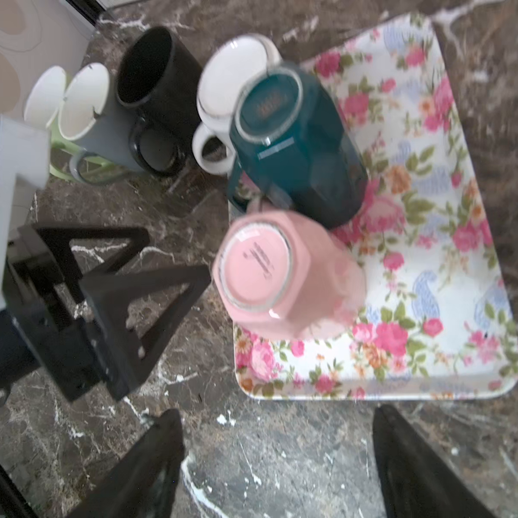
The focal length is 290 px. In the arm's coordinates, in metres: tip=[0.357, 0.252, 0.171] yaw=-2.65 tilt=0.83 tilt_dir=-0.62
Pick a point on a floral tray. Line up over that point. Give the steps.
Floral tray: at (448, 341)
Going straight down, the gripper lands at: (362, 372)
Gap right in the picture ≈ 0.063 m
Gap up in the picture ≈ 0.022 m
Picture right, in the arm's axes = (cos(yaw), sin(yaw)) = (cos(-2.65), sin(-2.65)) = (-0.882, -0.472)
Picture up, in the arm's axes = (-sin(yaw), cos(yaw)) = (0.472, -0.882)
Move = gap right * picture right + gap up * picture up = 0.063 * (-0.882, -0.472) + 0.022 * (0.472, -0.882) = (-0.045, -0.049) m
Goal = tip + move = (0.357, 0.252) + (-0.045, -0.049) = (0.312, 0.203) m
Length of the move = sqrt((-0.045)^2 + (-0.049)^2) = 0.067 m
Lined up before the move (within 0.02 m)? 0.067 >= 0.02, so no
